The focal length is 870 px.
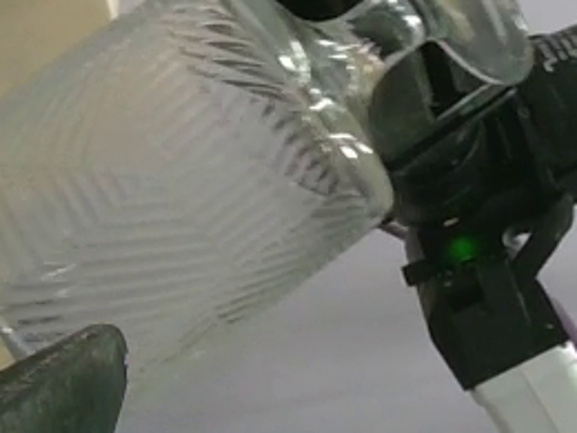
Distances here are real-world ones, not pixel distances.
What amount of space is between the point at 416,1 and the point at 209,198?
70 mm

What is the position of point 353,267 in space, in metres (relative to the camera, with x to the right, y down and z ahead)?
(0.058, 0.044, 0.754)

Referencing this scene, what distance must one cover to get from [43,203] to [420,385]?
65.9 centimetres

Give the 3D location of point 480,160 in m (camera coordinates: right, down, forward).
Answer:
(0.081, -0.023, 0.357)

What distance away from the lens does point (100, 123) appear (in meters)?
0.168

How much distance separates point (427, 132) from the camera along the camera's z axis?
27.0 centimetres

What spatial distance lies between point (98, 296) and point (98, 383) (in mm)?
30

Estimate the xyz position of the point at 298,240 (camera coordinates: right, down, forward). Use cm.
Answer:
(0.2, 0.5, 17.4)

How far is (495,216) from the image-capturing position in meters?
0.378

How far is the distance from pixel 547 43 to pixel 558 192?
65 mm

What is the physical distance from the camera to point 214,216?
0.553 feet

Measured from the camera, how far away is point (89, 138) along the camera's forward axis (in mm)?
168

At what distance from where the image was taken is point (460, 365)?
0.405 meters

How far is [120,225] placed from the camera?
0.167 meters

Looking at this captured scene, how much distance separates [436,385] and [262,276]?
0.640 meters

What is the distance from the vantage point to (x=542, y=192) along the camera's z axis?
0.363m

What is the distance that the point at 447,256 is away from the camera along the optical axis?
38.9 cm

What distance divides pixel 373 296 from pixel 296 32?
0.596m
